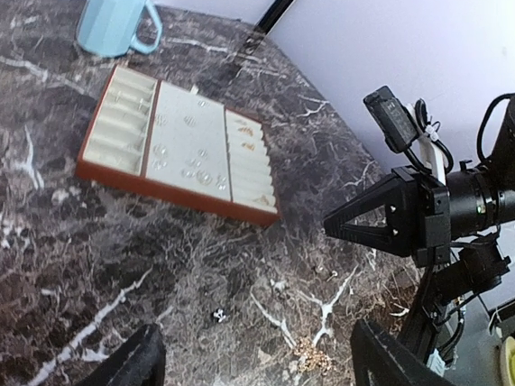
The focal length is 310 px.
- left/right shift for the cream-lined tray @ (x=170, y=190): 0.077 m to the left
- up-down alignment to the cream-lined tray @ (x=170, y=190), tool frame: 0.037 m down
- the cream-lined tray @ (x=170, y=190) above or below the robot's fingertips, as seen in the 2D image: above
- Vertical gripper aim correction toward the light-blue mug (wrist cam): up
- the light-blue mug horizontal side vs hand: left
